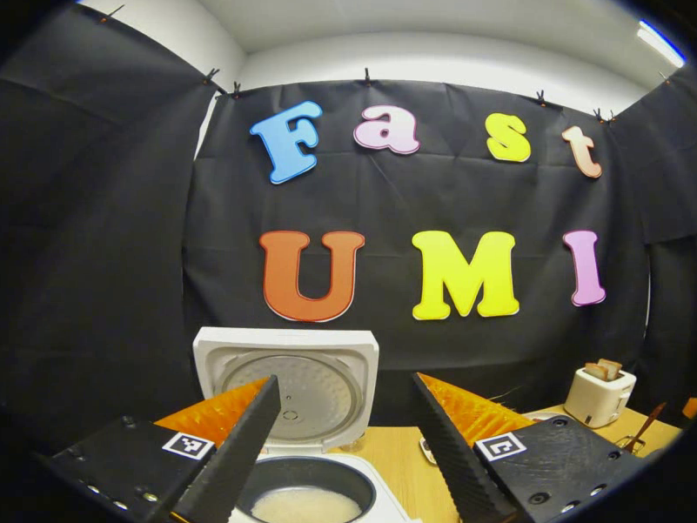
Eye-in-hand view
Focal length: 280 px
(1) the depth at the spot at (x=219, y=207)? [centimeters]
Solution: The depth is 78.9 centimeters.
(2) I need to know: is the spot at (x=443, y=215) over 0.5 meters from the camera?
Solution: Yes
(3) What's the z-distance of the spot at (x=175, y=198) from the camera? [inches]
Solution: I'd estimate 28.3 inches.
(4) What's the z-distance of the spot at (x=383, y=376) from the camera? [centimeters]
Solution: It's about 71.2 centimeters away.
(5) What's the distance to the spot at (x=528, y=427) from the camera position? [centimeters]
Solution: That's 6.5 centimeters.
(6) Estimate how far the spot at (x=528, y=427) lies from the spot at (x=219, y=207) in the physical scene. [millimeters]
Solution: Looks like 898 millimeters.
